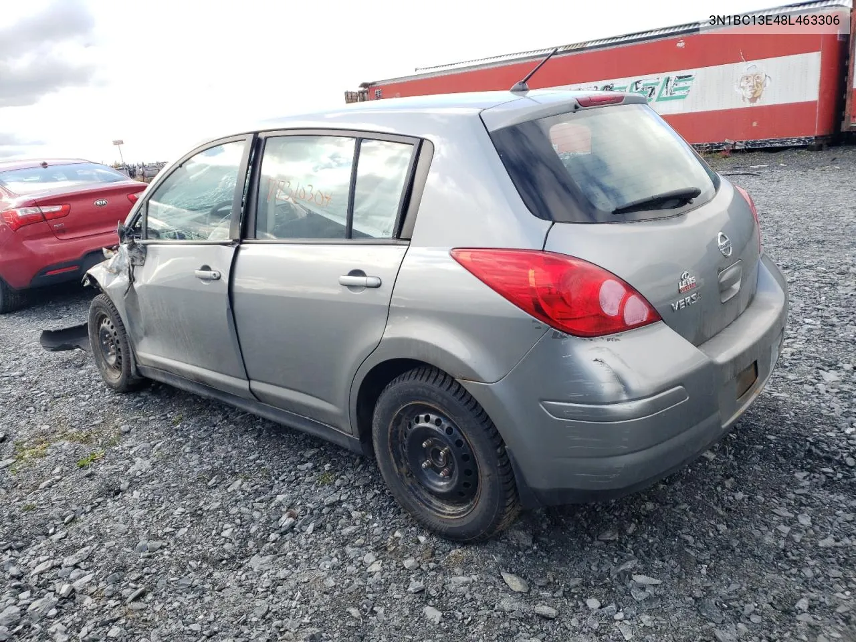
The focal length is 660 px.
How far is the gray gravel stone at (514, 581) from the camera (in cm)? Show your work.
Edge pixels: (500, 575), (528, 589)
Physical size ≈ 11.6 cm
Size in the image = √((528 − 500)² + (589 − 575)²) = 31 px
Depth = focal length × physical size / size in the image = 660 × 11.6 / 31 = 247.0 cm
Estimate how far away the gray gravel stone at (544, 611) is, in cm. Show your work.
Edge pixels: (534, 608), (558, 615)
Physical size ≈ 8.6 cm
Size in the image = √((558 − 534)² + (615 − 608)²) = 25 px
Depth = focal length × physical size / size in the image = 660 × 8.6 / 25 = 227.0 cm
